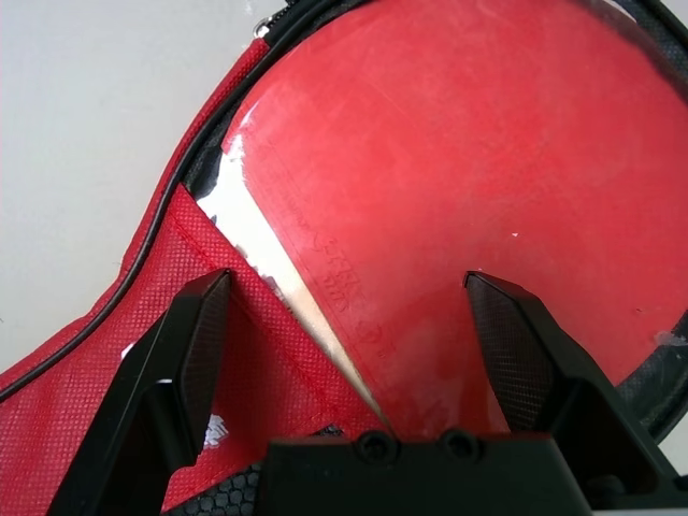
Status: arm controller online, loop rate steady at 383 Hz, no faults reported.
Is the separation between point (173,391) and the camera under 8 inches? Answer yes or no.
Yes.
Is point (170,208) nearer than 3.3 inches to the camera or not? Answer yes or no.
No.
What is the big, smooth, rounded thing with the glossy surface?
It looks like a red sheet or panel under a clear plastic cover, set in a black-edged case or bag.
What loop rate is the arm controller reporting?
The arm controller is reporting a loop rate of 383 Hz.
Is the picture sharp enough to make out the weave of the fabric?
Yes, the mesh texture of the red fabric is clearly visible.
What distance separates the spot at (452,161) from point (170,208) in inches? Round it.
3 inches.
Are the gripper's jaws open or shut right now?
They're open.
